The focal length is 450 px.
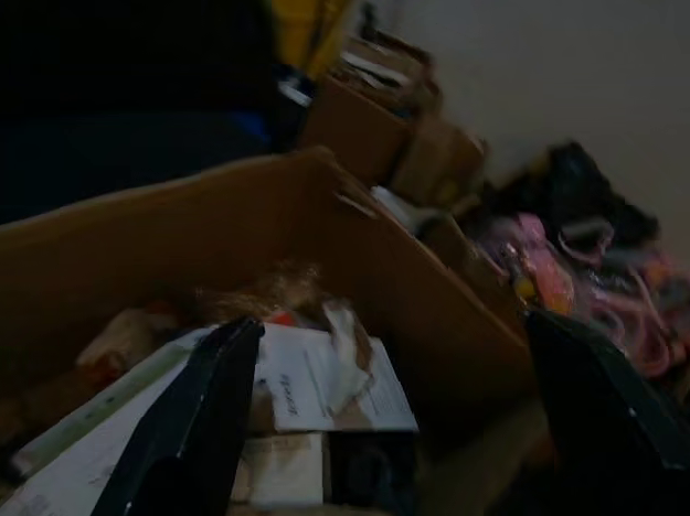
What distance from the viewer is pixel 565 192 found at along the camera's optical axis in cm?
96.6

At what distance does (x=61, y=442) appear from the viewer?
0.29m

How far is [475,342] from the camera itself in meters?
0.42

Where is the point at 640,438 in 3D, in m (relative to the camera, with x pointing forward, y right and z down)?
(0.068, 0.044, 0.027)

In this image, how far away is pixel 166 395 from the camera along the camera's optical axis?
3.36 inches

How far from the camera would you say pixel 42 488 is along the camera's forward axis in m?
0.26

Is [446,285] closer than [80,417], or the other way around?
[80,417]

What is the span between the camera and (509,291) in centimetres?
80.6

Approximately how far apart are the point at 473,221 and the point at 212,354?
88.6 cm

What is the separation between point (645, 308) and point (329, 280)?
0.66 m

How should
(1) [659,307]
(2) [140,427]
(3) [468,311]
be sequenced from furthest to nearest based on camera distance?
(1) [659,307]
(3) [468,311]
(2) [140,427]

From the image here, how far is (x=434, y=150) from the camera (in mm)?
1073

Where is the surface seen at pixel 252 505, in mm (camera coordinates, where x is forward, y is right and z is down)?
(322, -65, 176)

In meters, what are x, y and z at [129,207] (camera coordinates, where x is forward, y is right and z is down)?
(0.333, -0.157, -0.037)

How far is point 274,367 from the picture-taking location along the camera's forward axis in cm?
37.0

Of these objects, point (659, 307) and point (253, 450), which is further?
point (659, 307)

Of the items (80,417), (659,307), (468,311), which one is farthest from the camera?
(659,307)

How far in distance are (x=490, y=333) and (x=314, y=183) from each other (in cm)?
22.6

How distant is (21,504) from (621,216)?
108.1 cm

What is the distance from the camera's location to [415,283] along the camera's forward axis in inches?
17.23

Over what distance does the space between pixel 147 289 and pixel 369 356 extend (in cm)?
20.5

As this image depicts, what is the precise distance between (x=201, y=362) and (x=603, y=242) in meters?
1.00

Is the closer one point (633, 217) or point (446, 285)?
point (446, 285)
